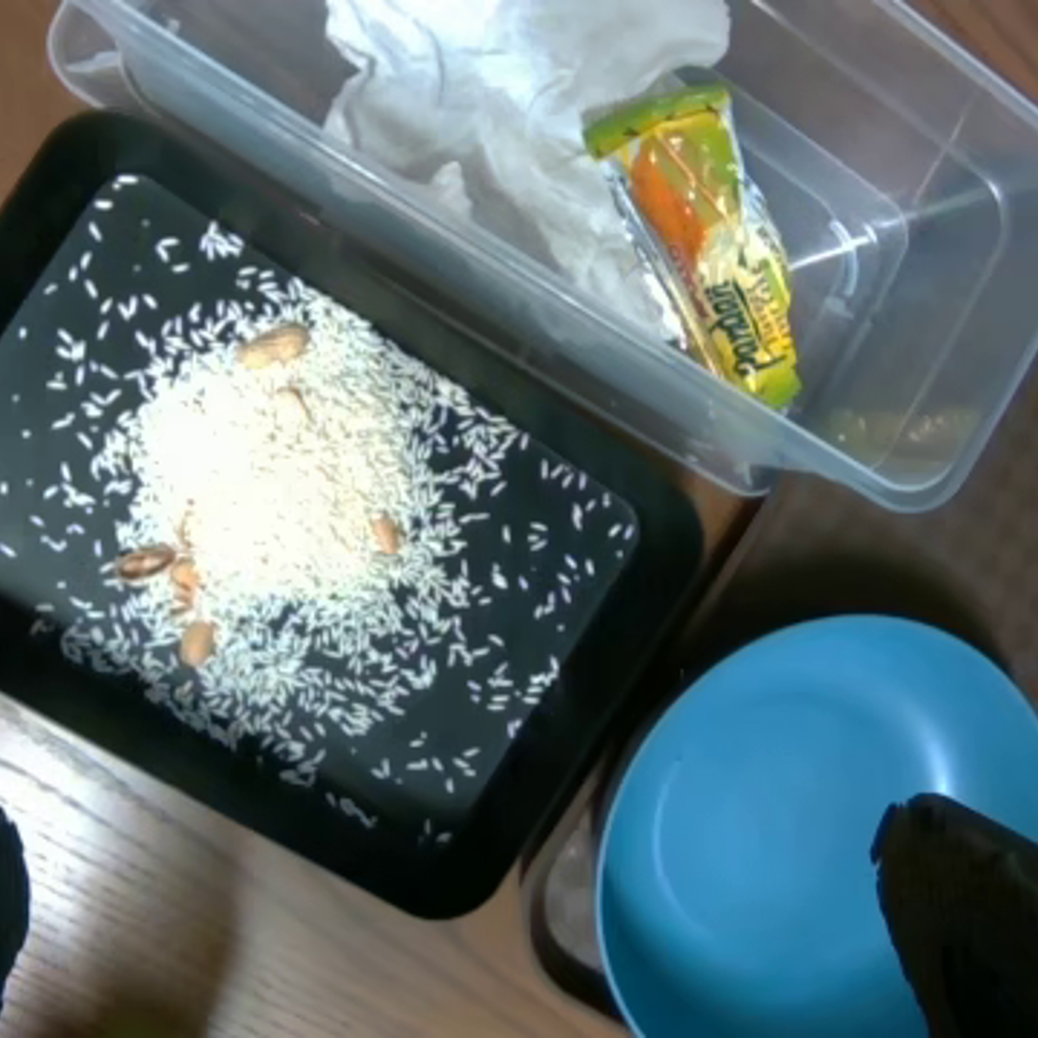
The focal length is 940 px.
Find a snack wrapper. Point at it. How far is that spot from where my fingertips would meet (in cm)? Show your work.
Where the fingertips would meet: at (435, 852), depth ≈ 9.5 cm
Snack wrapper: at (664, 145), depth ≈ 32.9 cm
Forward = object depth - fingertip depth = 32.9 - 9.5 = 23.4 cm
Right of the fingertips ≈ 7.8 cm
Down from the fingertips ≈ -16.6 cm
Distance = √(forward² + right² + down²) = √(23.4² + 7.8² + (-16.6)²) = 29.7 cm
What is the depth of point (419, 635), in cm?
37.1
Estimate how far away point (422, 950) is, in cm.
38.5
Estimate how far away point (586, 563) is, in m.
0.38
